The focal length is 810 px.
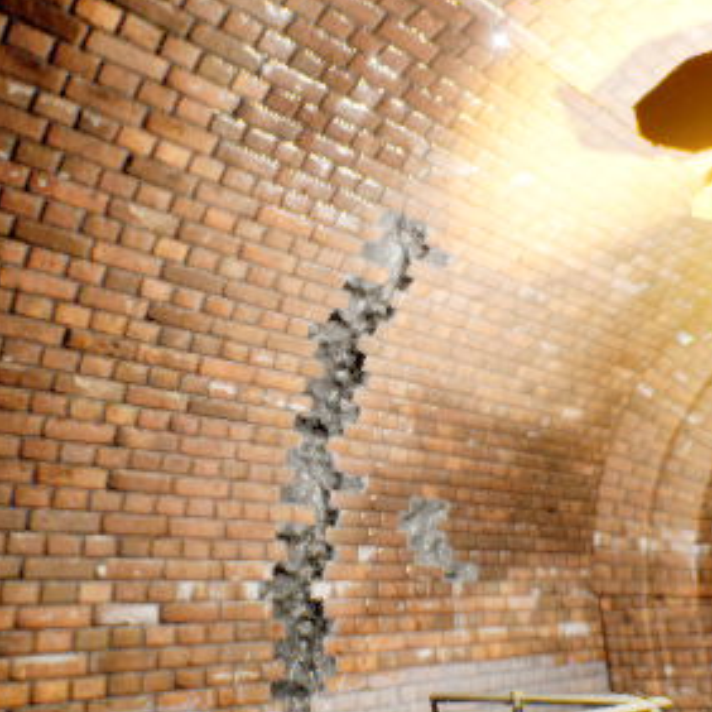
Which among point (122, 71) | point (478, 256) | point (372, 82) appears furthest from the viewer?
point (478, 256)

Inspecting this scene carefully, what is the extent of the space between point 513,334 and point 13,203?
2.95 m

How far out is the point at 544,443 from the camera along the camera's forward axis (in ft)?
17.9

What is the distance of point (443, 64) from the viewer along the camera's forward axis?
11.0 ft

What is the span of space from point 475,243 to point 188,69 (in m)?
1.85

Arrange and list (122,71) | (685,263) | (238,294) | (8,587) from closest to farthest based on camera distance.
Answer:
1. (122,71)
2. (8,587)
3. (238,294)
4. (685,263)

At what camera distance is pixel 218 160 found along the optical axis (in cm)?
329

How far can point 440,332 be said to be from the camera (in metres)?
4.50

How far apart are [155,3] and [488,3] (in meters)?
1.19

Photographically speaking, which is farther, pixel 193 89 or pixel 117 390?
pixel 117 390

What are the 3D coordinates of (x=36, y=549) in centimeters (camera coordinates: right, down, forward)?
(-127, 77, 319)

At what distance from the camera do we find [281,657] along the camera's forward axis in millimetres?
3889

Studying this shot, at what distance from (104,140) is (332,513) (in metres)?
2.20

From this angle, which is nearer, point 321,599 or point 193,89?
point 193,89

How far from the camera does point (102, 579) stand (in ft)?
11.0

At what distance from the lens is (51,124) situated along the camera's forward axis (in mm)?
2891

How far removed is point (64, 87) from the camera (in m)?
2.84

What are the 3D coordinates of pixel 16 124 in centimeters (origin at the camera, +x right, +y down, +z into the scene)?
(-119, -81, 283)

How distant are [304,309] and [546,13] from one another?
1.66 m

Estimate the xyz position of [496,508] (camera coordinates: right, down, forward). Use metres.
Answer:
(0.89, 0.99, 5.19)

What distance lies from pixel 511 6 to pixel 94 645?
117 inches

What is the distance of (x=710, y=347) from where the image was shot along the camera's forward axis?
5570mm

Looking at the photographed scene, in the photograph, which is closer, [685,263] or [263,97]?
[263,97]
